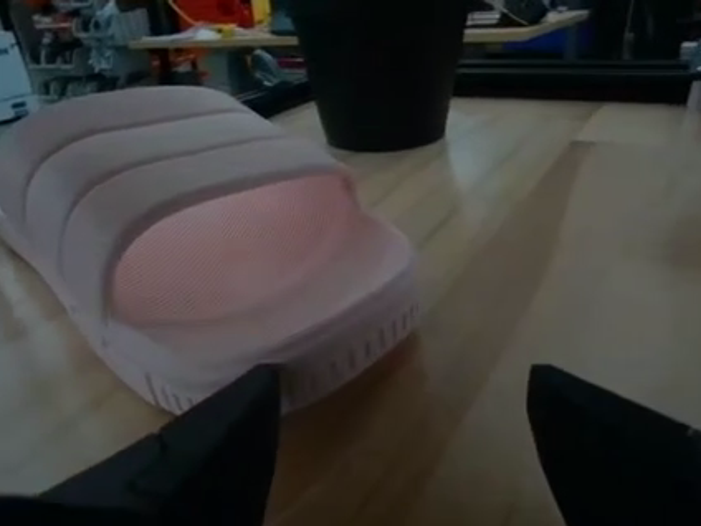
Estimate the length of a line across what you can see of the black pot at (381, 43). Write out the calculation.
Actual size ~ 9.6 cm
Edge pixels: (309, 76), (453, 76)
Size in pixels = 453 - 309 = 144 px
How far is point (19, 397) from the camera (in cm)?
16.5
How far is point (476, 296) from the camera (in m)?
0.194
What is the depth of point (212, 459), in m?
0.070
